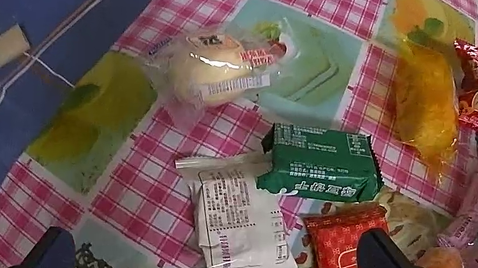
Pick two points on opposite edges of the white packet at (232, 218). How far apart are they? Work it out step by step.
Physical size ~ 5.1 cm
Endpoints: (195, 223), (281, 212)
Size in pixels = sqrt((281 - 195)**2 + (223 - 212)**2) = 87 px
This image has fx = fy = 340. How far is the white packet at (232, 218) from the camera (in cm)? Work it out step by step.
Depth = focal length * physical size / size in pixels = 340 * 5.1 / 87 = 19.9 cm
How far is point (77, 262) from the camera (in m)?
0.195
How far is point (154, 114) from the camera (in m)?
0.244
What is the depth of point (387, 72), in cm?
26.4
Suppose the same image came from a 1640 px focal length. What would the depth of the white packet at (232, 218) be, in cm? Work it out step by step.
Depth = focal length * physical size / size in pixels = 1640 * 5.1 / 87 = 96.1 cm
